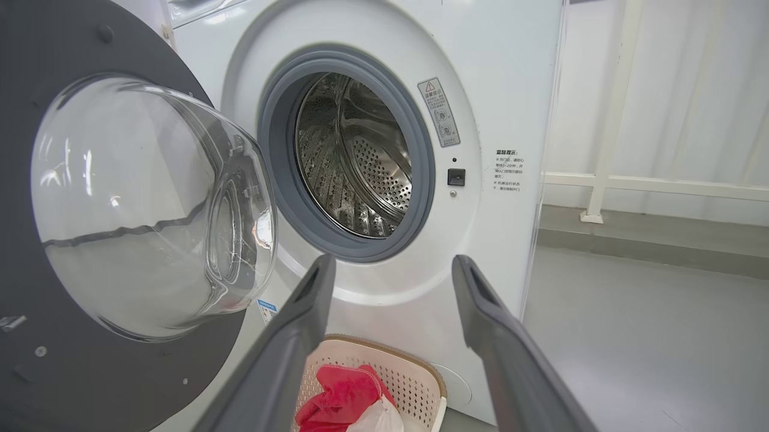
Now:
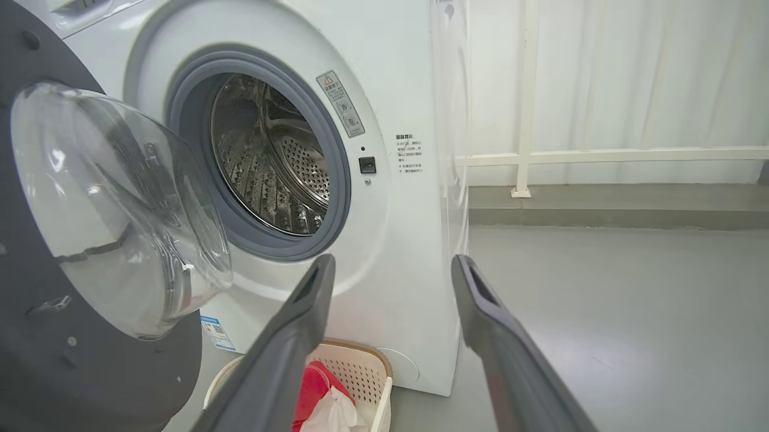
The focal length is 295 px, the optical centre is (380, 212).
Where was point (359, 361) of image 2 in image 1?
[411, 374]
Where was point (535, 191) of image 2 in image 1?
[607, 217]
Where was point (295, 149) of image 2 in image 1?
[365, 150]
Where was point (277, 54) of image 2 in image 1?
[380, 57]
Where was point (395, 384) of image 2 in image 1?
[448, 405]
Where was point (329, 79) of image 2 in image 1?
[431, 86]
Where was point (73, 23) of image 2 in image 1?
[187, 13]
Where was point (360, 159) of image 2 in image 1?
[449, 170]
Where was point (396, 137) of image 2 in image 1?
[497, 152]
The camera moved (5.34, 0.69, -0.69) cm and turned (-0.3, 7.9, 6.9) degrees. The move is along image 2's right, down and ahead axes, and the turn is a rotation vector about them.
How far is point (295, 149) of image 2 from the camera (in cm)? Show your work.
In image 1: (365, 150)
Lens distortion: small
Without the rotation = (365, 150) rotated by (0.3, -7.9, -6.9) degrees = (316, 152)
Disparity in x = 316 - 295 = 21 px
Pixels from centre = 316 - 380 = -64 px
Depth = (focal length * move right - pixels from centre * move ahead) / disparity = (295 * 5.34 - (-64) * (-0.69)) / 21 = (1575.3 - 44.16) / 21 = 1531.14 / 21 = 72.9 cm
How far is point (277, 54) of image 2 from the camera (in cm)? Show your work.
In image 1: (380, 57)
Lens distortion: small
Without the rotation = (380, 57) rotated by (0.3, -7.9, -6.9) degrees = (320, 56)
Disparity in x = 320 - 277 = 43 px
Pixels from centre = 320 - 380 = -60 px
Depth = (focal length * move right - pixels from centre * move ahead) / disparity = (295 * 5.34 - (-60) * (-0.69)) / 43 = (1575.3 - 41.4) / 43 = 1533.9 / 43 = 35.7 cm
